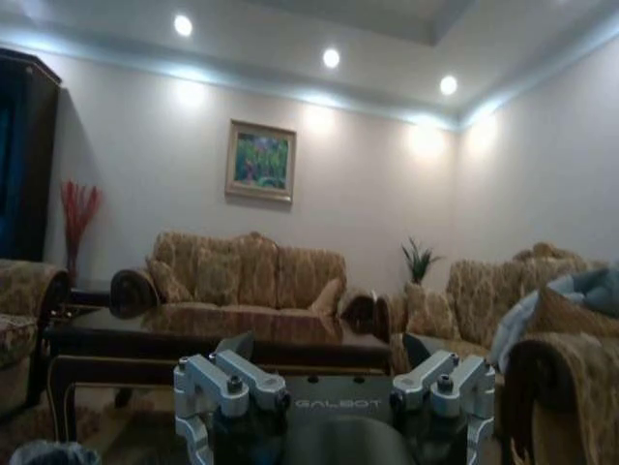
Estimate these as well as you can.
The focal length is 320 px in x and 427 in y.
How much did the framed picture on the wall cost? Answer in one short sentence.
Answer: I can't tell its price from the photo.
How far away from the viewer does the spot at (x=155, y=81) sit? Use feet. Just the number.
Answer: 11.6
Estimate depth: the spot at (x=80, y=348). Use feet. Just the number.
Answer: 4.8
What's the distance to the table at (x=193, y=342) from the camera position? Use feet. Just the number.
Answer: 5.1
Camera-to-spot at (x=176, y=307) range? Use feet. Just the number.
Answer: 7.6
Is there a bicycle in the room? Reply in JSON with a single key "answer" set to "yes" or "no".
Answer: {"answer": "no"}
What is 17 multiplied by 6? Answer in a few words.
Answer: It is 102.
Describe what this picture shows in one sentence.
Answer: A living room with patterned sofas around a dark, glossy table, a framed picture on the pale wall, and a robot's metal grippers in the foreground.
